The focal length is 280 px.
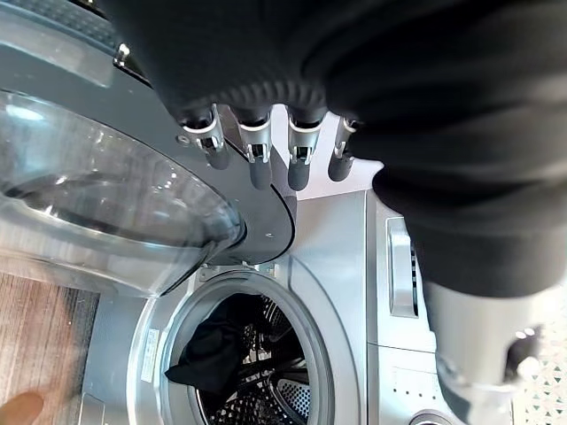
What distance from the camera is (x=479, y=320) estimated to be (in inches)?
3.01

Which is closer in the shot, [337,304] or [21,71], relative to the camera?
[21,71]

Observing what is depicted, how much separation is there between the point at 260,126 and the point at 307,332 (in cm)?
32.6

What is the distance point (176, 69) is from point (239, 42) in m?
0.019

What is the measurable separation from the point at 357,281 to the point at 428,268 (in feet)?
0.972

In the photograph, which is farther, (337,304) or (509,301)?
(337,304)

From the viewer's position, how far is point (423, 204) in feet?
0.218

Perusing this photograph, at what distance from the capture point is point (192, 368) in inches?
19.56

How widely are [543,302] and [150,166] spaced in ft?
0.728

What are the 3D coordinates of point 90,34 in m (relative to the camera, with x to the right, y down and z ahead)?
(-0.082, -0.080, 0.114)

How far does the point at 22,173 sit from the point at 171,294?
37.8cm

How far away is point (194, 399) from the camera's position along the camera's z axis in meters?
0.498

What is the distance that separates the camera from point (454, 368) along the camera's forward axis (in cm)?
9.1

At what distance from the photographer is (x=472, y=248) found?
2.58 inches

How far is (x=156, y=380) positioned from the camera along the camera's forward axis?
1.654 ft

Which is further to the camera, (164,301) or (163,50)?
(164,301)

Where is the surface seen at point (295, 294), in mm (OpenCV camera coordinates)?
(8, 98, 410)

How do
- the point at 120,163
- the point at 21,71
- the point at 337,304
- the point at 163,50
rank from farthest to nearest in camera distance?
the point at 337,304, the point at 120,163, the point at 21,71, the point at 163,50

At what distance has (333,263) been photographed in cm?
38.7

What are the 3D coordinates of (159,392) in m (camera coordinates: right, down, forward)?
(-0.235, 0.295, 0.498)

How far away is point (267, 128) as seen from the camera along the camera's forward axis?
0.459 ft

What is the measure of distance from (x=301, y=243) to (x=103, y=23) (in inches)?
13.36

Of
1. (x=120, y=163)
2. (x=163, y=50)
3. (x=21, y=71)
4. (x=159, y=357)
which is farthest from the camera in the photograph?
(x=159, y=357)
